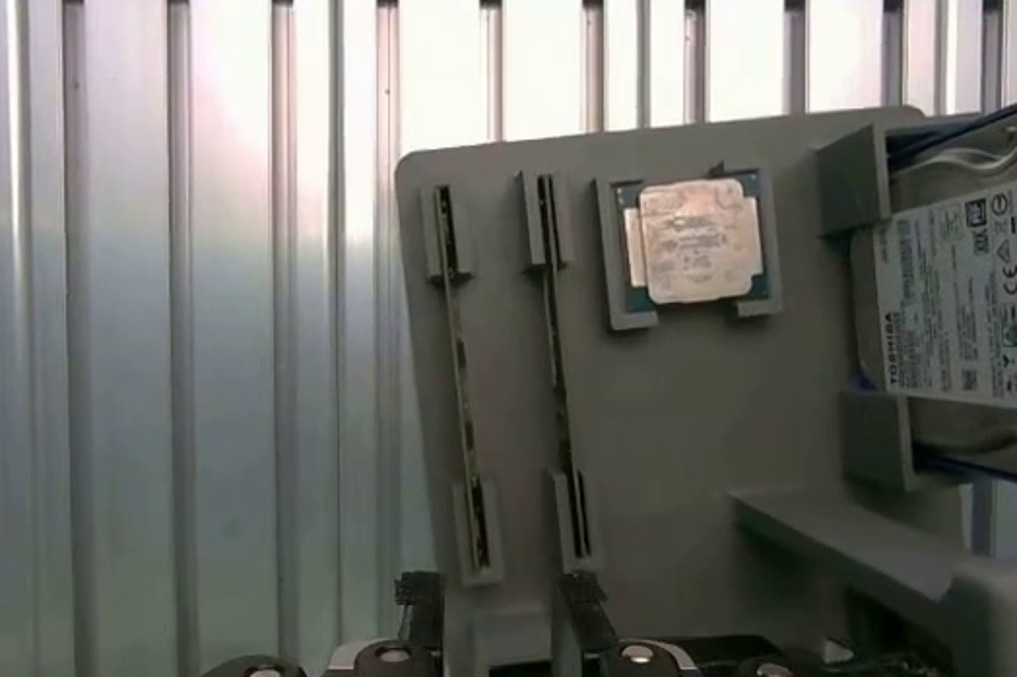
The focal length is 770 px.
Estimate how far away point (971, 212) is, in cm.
22.0
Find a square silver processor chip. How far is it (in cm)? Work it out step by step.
Pixel: (699, 225)
Edge pixels: (691, 181), (704, 300)
Apparent span = √((704 − 691)² + (300 − 181)²) = 120 px
True span ≈ 4.4 cm
Depth = focal length × true span / apparent span = 770 × 4.4 / 120 = 28.2 cm
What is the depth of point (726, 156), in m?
0.291
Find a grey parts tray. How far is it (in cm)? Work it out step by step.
Pixel: (596, 429)
Edge pixels: (422, 423), (849, 378)
Apparent span = √((849 − 422)² + (423 − 378)²) = 429 px
True span ≈ 16.6 cm
Depth = focal length × true span / apparent span = 770 × 16.6 / 429 = 29.8 cm
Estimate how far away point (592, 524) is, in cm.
27.5
